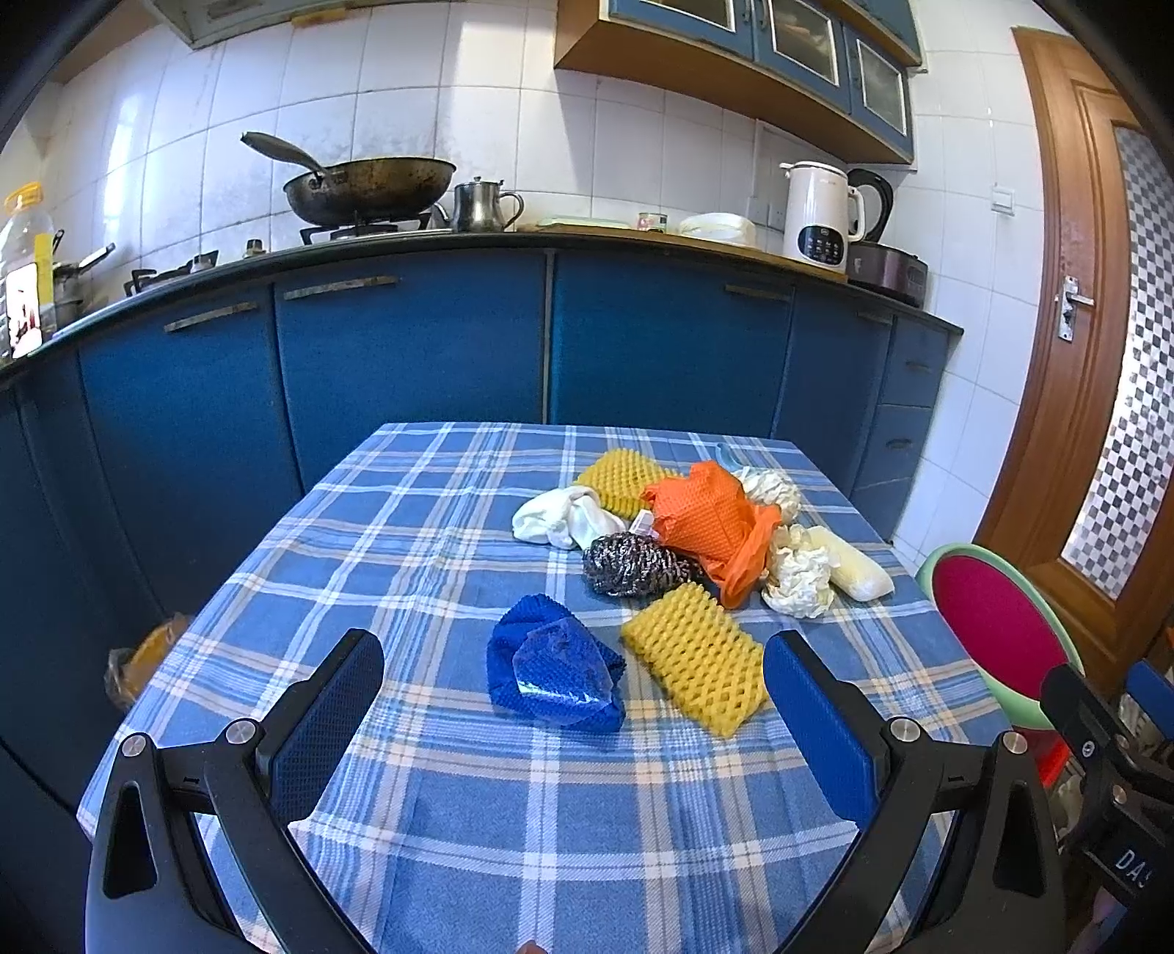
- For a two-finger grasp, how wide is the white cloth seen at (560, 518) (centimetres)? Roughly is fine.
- 6 cm
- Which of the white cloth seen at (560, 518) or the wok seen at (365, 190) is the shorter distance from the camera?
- The white cloth, I think.
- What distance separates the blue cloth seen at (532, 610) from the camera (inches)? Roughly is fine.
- About 9 in.
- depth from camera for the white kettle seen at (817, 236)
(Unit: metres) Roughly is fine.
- Somewhere near 0.80 m.
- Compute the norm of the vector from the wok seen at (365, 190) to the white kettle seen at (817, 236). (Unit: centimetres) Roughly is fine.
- Just about 93 cm.
